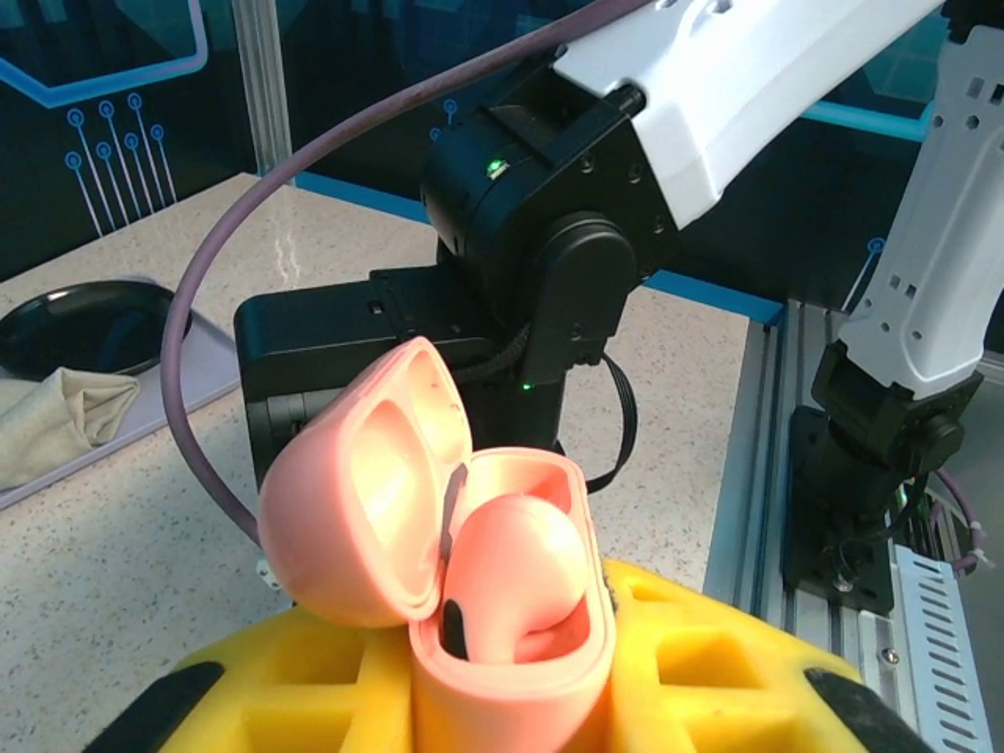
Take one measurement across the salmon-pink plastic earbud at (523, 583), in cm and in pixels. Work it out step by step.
True size: about 1.4 cm
Edge pixels: (448, 568), (582, 595)
Apparent size = sqrt((582 - 448)^2 + (595 - 568)^2) = 137 px
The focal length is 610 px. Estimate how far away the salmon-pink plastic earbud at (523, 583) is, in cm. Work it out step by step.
Distance = focal length * true size / apparent size = 610 * 1.4 / 137 = 6.2 cm
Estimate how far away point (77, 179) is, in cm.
64.6
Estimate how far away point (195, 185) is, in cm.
79.1
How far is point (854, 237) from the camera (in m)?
0.658
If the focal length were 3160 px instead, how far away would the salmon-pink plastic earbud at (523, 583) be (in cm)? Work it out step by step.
Distance = focal length * true size / apparent size = 3160 * 1.4 / 137 = 32.3 cm
